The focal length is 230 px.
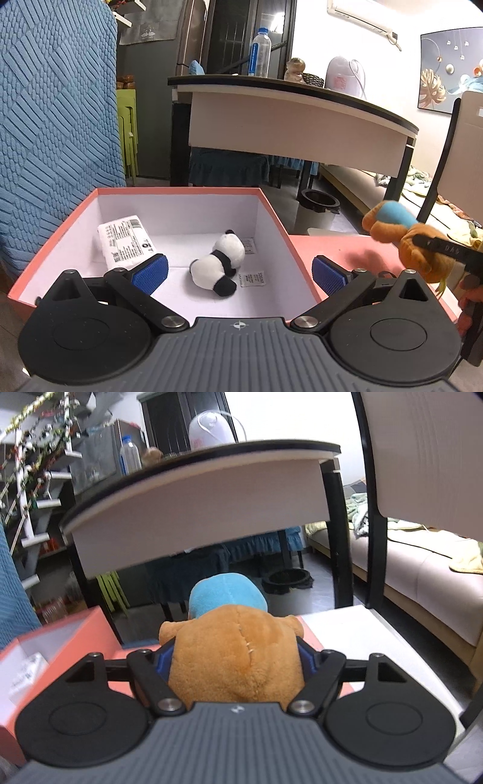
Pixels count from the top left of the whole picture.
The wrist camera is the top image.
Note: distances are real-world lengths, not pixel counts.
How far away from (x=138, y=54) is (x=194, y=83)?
1489 mm

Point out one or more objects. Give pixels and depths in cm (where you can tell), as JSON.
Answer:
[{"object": "pink box", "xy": [270, 213], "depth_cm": 36.1}, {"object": "blue textured cover", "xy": [57, 106], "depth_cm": 22.9}, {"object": "panda plush", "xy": [222, 266], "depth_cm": 33.5}, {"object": "pink lid", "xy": [341, 250], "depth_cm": 41.7}, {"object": "clear water bottle", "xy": [260, 55]}, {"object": "table", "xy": [302, 120], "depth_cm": 54.0}]

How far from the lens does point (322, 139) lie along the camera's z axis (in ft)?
1.856

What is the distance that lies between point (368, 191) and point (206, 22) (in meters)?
2.207

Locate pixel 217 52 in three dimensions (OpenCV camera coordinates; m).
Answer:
(-0.224, -1.584, 2.008)

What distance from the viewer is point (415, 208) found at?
3.004ft

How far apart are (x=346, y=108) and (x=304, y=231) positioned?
80.8 cm

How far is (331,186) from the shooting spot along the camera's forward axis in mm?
2040

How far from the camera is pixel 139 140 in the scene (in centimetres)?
172.3

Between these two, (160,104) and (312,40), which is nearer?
(160,104)

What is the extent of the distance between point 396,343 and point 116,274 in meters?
0.110

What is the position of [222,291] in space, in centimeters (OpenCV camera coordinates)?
(-2.4, 13.3, 32.0)

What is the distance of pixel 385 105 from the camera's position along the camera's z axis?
2046mm

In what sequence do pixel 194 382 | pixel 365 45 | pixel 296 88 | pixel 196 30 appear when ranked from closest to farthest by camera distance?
pixel 194 382, pixel 296 88, pixel 196 30, pixel 365 45

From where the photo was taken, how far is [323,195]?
4.003 feet

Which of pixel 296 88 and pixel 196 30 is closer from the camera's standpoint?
pixel 296 88

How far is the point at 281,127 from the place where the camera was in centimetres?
55.3

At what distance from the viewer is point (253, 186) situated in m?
1.258
